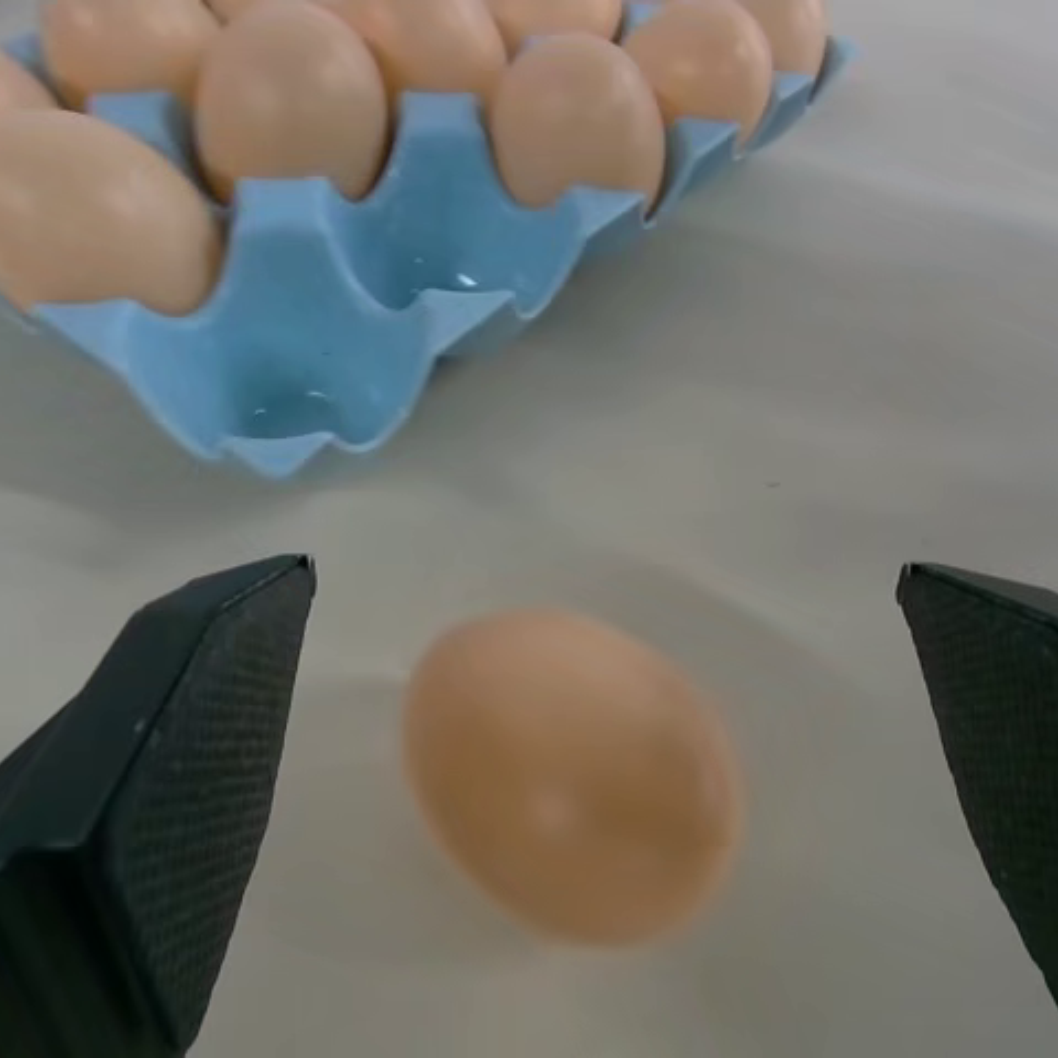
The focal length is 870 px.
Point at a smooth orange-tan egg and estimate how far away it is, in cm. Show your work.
Position in the image: (574, 120)
Edge pixels: (490, 121), (659, 117)
Size in the image = sqrt((659 - 490)**2 + (121 - 117)**2) = 169 px
Physical size ~ 3.7 cm
Depth = focal length * physical size / size in the image = 870 * 3.7 / 169 = 19.0 cm
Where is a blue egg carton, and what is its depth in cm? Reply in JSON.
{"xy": [333, 314], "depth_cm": 17.3}
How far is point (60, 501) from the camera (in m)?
0.165
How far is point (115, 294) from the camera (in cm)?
16.2
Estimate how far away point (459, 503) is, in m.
0.173
